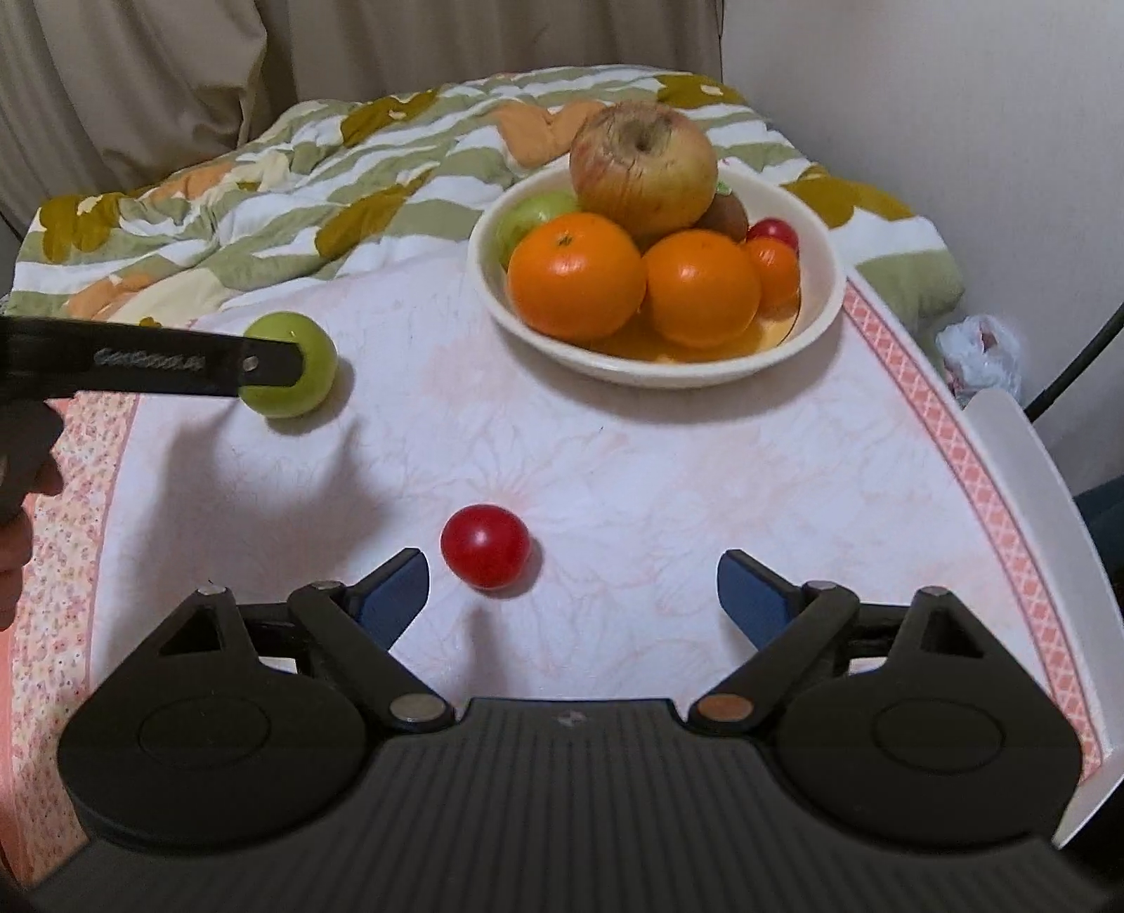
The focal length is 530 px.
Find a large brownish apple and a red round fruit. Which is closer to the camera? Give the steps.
Large brownish apple: pixel (641, 163), depth ≈ 20.8 cm
Red round fruit: pixel (485, 543), depth ≈ 18.0 cm
Depths: 18.0 < 20.8
Closer: red round fruit
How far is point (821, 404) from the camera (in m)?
0.231
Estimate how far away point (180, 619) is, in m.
0.069
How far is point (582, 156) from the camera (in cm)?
21.8
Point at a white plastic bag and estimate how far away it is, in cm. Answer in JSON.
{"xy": [977, 350], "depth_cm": 57.9}
